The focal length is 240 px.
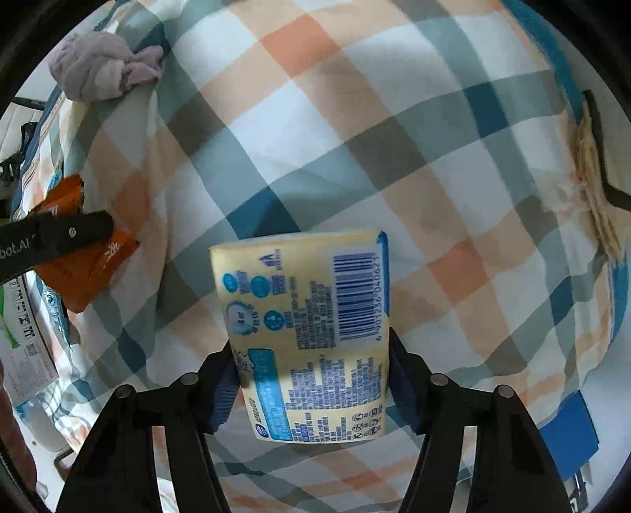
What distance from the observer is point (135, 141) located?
0.113 m

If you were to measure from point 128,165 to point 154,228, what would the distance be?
0.051 m

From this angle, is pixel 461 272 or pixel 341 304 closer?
pixel 341 304

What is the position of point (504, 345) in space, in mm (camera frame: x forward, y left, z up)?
(129, -139, -56)

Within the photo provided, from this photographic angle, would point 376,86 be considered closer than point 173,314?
Yes

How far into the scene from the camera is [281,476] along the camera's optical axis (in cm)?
16.8

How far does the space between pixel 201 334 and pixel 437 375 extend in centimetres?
14.3

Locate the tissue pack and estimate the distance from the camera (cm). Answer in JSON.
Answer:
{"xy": [308, 336], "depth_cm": 8.6}

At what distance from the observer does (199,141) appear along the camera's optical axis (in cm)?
12.1

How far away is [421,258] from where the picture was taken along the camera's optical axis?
12.6 centimetres

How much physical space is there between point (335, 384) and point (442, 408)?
0.045 meters

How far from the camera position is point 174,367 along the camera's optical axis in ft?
0.510

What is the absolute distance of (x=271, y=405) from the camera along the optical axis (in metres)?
0.094

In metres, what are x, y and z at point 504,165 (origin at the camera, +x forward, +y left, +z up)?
(0.107, -0.119, 0.064)

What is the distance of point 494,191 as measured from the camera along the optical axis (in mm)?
112

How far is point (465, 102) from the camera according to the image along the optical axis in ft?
0.322

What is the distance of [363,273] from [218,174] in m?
0.099
